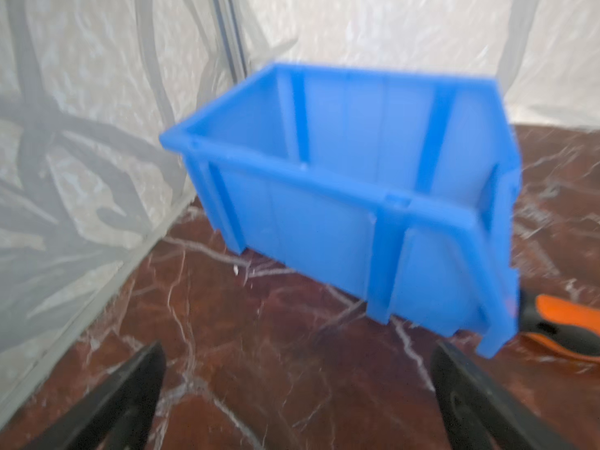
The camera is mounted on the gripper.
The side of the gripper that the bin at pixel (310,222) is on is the right.
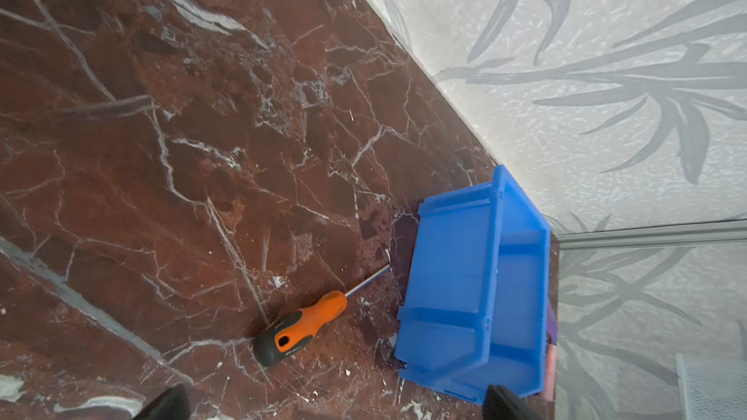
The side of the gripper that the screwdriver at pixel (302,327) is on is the left.
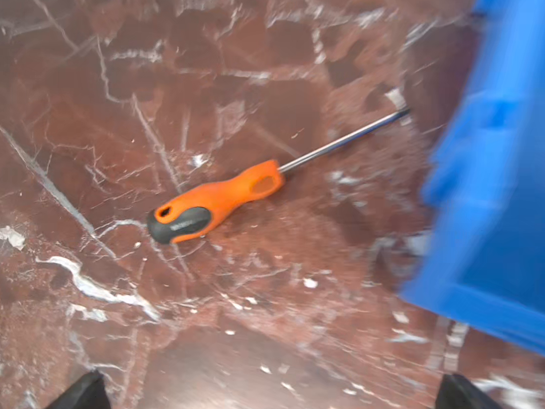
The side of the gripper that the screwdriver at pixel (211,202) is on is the left.
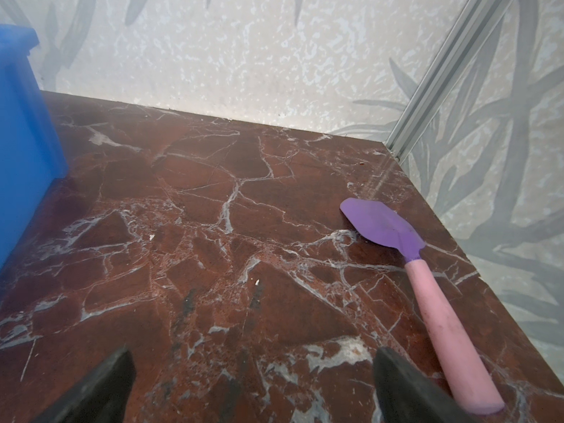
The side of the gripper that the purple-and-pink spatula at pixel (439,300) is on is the right.
